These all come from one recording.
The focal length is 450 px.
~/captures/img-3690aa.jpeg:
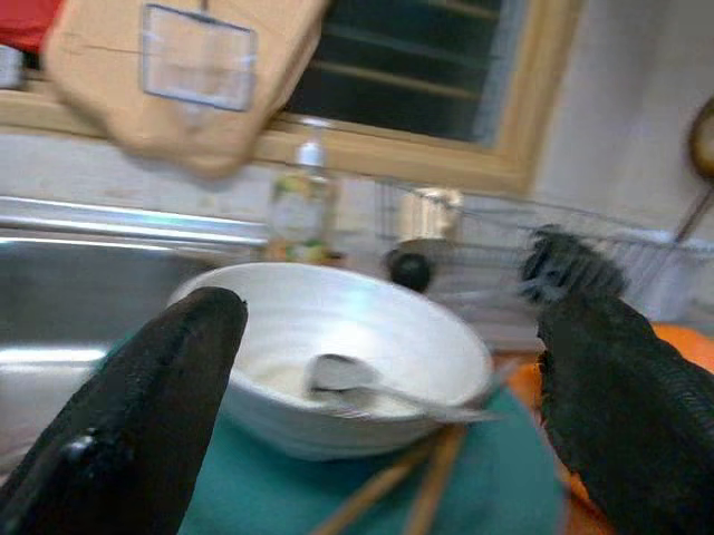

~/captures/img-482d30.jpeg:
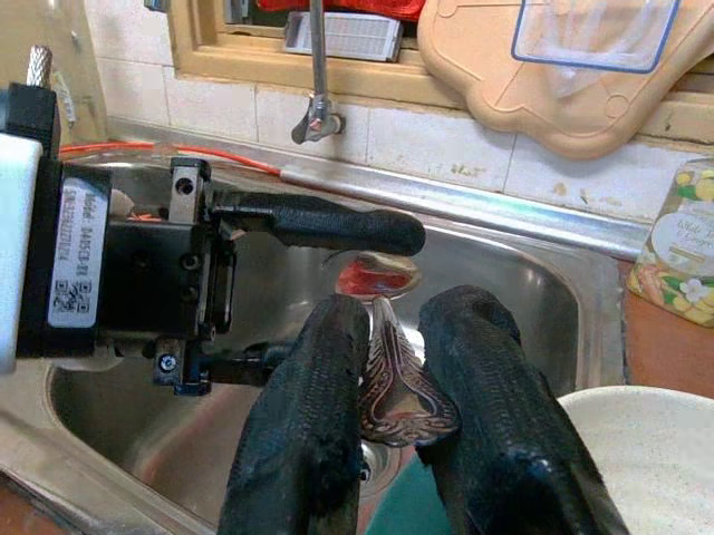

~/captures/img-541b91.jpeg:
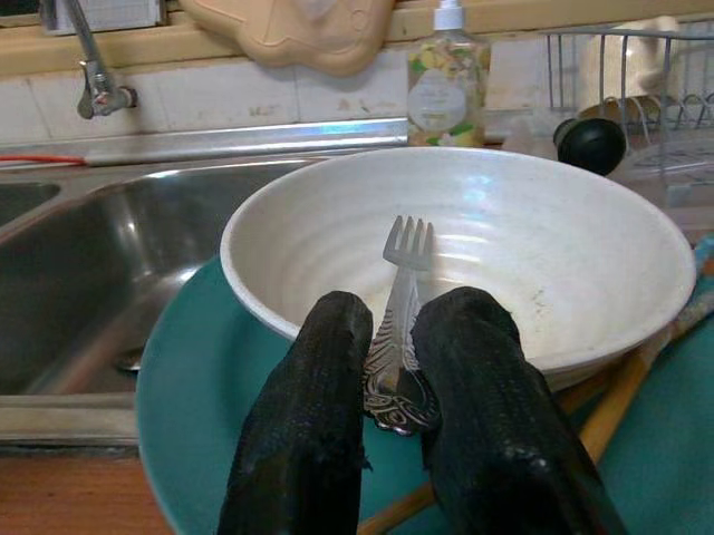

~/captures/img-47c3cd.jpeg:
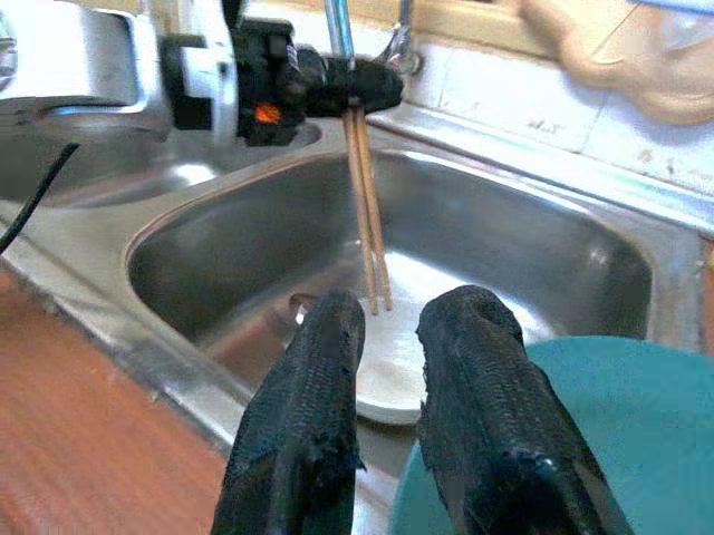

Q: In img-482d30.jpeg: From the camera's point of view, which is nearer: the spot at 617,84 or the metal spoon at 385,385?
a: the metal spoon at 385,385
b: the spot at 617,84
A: a
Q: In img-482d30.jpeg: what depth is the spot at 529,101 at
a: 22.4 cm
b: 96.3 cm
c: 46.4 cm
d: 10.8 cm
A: c
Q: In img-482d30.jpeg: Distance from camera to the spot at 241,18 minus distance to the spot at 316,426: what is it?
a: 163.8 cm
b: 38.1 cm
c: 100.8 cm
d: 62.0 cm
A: d
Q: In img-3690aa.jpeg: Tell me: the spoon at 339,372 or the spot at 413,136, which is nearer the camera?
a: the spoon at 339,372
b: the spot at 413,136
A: a
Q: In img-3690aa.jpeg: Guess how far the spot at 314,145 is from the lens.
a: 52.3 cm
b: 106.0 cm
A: a
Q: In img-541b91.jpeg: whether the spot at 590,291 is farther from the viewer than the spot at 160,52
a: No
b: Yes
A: a
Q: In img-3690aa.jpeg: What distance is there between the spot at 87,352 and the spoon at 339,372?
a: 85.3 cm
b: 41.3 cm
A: b
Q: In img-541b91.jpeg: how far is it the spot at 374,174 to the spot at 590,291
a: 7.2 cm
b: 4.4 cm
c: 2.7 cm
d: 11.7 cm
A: d
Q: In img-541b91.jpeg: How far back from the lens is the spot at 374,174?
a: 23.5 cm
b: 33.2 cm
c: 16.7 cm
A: a
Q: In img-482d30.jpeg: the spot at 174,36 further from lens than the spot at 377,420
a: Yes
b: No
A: a
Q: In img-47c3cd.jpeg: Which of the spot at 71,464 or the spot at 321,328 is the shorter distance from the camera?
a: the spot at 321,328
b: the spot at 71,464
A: a
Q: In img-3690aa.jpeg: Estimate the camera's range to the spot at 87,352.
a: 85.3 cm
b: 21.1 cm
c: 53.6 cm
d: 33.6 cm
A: c
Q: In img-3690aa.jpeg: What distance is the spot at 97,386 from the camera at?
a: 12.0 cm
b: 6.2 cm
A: b
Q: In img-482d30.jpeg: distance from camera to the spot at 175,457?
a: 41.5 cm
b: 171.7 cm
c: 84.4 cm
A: a
